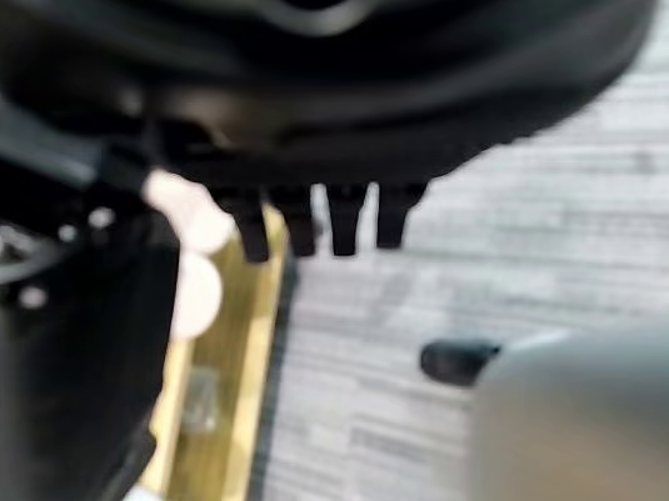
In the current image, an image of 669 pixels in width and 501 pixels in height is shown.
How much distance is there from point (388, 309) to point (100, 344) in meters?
0.52

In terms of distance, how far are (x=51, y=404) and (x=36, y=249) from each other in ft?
0.11

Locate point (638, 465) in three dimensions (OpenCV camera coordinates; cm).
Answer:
(10.2, 7.2, 12.2)

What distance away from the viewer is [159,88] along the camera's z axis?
0.164 ft

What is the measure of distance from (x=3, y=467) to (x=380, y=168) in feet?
0.33

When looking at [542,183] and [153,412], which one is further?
[542,183]

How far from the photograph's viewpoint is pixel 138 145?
61mm

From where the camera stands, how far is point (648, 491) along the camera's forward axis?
0.12 m

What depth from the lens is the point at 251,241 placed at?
129 millimetres

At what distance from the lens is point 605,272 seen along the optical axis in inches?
18.60

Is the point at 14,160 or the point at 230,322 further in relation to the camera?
the point at 230,322

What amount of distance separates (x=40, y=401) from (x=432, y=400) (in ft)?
1.74

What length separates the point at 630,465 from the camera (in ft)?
0.40

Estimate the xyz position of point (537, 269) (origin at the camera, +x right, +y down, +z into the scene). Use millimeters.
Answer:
(277, 25, 505)

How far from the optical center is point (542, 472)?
137 mm

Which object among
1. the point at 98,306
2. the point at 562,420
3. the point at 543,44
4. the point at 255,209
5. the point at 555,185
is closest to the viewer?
the point at 543,44

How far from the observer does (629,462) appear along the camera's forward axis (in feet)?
0.40

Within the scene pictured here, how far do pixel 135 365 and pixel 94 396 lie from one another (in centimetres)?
1.2

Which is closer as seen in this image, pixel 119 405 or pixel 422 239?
pixel 119 405

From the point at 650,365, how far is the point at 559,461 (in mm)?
47

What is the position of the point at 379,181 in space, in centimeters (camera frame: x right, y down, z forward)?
(0.9, -1.3, 7.1)

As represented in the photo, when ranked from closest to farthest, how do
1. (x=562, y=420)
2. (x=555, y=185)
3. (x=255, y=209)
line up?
(x=255, y=209) → (x=562, y=420) → (x=555, y=185)

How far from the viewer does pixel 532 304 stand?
50.0 centimetres
